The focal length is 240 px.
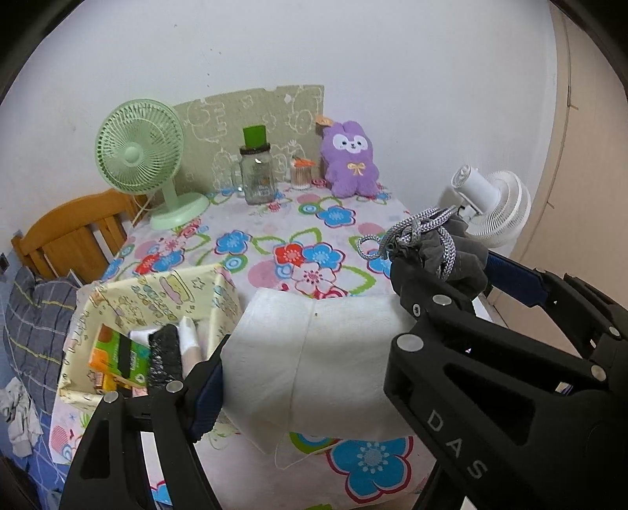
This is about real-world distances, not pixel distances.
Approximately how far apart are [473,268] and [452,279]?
0.014m

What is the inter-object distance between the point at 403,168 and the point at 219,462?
0.831 metres

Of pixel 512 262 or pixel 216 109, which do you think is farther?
pixel 216 109

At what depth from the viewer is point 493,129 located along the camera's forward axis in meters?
0.599

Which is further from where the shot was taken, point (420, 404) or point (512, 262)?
point (512, 262)

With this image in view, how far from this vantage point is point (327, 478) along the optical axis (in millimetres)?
165

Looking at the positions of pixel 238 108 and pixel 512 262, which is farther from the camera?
pixel 238 108

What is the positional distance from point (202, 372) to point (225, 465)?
0.600ft

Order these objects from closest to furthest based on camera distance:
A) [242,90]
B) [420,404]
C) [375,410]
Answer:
[420,404], [375,410], [242,90]

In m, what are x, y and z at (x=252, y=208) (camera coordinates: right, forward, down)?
(-0.150, 0.541, -0.156)

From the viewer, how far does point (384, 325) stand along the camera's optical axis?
0.330 feet

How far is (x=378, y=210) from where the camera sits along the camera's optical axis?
1.709 feet

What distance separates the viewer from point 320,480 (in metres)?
0.164

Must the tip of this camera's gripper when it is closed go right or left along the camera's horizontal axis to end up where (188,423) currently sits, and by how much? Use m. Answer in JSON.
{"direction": "left", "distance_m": 0.040}

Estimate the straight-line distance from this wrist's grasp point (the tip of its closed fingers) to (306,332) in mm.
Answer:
30

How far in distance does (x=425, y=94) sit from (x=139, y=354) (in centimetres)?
88.4

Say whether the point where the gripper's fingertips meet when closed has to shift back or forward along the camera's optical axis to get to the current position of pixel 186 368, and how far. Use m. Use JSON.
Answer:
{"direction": "forward", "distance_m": 0.072}

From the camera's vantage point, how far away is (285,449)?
0.189 meters

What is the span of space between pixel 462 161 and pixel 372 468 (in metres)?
0.918

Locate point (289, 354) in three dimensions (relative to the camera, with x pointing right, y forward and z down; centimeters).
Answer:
(-1.1, 9.3, 3.3)

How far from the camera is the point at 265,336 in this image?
100mm

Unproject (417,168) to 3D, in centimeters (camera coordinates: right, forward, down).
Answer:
(33.2, 69.4, -35.1)

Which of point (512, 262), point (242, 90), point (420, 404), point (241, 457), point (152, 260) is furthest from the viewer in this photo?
point (242, 90)

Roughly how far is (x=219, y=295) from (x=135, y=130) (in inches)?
15.42

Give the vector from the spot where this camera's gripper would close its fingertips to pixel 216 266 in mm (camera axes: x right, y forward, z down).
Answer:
(-105, 109, -42)

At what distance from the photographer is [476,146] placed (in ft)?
2.131

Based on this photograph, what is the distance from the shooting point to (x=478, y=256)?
4.44 inches
